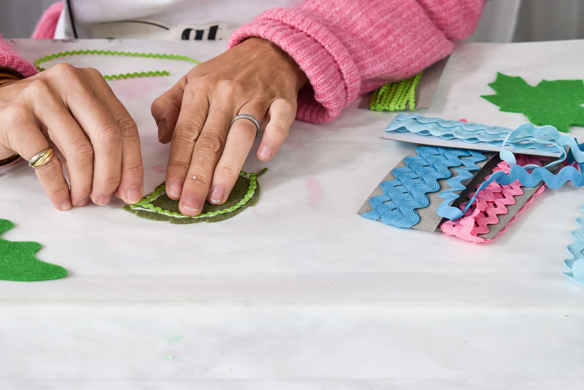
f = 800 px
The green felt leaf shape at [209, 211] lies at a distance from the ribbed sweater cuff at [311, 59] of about 180 millimetres.
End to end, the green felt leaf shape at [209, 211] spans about 99 millimetres.
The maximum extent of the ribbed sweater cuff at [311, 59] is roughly 108 millimetres.
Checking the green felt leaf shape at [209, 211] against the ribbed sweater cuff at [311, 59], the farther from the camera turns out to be the ribbed sweater cuff.
